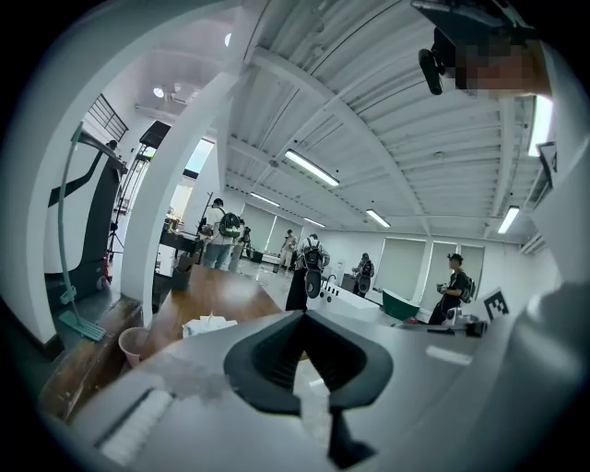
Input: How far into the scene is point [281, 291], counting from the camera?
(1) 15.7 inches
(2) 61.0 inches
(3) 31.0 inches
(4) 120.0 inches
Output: 4
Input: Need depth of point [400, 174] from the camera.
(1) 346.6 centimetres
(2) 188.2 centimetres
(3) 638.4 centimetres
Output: 2
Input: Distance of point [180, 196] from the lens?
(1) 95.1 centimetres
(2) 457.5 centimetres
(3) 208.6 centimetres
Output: 2
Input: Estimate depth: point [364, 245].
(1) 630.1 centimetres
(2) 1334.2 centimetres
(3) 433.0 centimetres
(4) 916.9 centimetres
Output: 3
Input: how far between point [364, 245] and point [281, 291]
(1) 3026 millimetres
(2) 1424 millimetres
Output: 1
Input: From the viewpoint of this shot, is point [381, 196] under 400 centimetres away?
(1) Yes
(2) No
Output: 1
